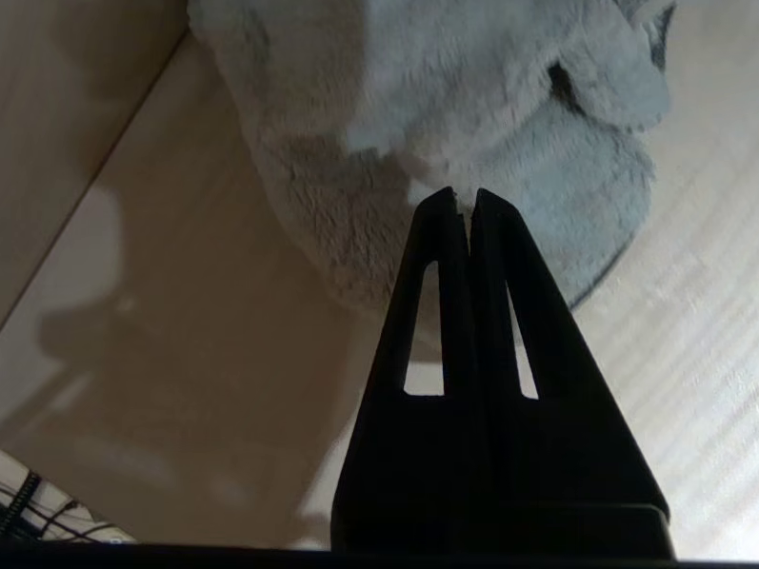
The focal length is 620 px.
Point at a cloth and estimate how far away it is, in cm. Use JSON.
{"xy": [427, 65], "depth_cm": 14.4}
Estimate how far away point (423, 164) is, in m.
0.152
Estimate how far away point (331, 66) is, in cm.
14.6
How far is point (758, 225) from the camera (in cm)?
20.6
